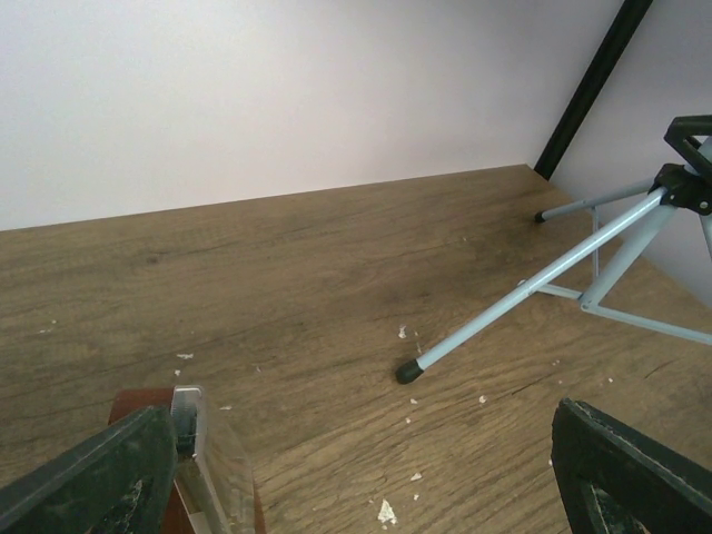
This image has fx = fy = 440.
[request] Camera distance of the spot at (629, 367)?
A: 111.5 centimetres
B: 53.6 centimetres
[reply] B
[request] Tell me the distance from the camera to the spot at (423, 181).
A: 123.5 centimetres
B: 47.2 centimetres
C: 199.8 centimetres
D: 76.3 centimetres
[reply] D
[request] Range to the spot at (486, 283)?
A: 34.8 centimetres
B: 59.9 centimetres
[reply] B
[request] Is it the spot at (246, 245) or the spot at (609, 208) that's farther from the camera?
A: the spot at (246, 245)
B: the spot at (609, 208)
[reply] B
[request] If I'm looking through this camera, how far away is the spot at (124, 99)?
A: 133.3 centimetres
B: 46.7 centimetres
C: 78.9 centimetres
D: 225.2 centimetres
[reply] B
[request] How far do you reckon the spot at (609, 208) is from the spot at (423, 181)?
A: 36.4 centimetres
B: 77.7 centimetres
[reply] A
